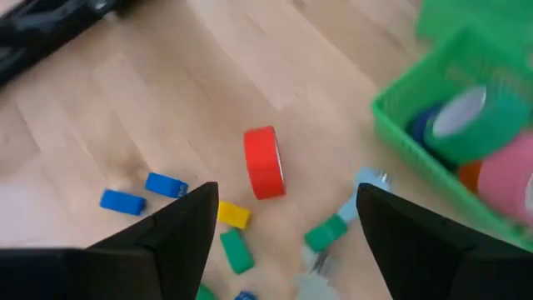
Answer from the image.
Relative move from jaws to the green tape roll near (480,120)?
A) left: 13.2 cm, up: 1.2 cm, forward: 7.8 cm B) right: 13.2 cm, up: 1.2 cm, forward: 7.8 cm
B)
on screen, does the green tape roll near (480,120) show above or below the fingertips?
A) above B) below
A)
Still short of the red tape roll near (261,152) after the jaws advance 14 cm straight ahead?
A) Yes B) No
B)
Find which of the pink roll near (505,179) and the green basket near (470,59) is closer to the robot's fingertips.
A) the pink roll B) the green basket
A)
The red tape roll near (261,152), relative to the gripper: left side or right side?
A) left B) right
A)
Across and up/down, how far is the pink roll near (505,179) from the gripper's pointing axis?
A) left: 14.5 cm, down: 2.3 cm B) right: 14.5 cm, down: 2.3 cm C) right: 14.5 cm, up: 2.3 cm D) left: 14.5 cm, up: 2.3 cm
B)
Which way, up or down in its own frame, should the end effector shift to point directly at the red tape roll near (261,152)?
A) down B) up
A)
